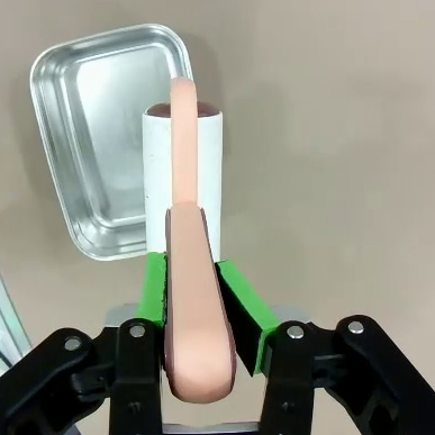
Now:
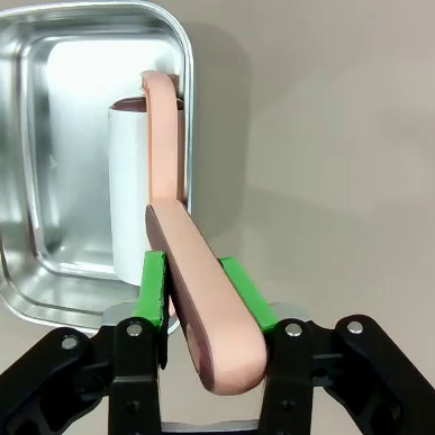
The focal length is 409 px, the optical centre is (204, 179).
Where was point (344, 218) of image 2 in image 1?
[299, 136]
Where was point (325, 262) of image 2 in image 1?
[295, 170]
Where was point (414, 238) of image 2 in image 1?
[351, 140]
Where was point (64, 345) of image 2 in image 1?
on the gripper
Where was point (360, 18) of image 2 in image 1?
[277, 6]
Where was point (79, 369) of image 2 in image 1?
on the gripper
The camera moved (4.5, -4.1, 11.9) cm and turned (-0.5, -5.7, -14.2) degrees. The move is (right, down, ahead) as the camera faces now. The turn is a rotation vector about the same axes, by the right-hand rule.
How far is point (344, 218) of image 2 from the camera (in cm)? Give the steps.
In image 1: (299, 136)
Lens distortion: too large to triangulate
Depth ~ 25.3 cm
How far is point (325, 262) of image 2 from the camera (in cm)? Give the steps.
In image 1: (295, 170)
Lens distortion: too large to triangulate
Depth ~ 26.3 cm
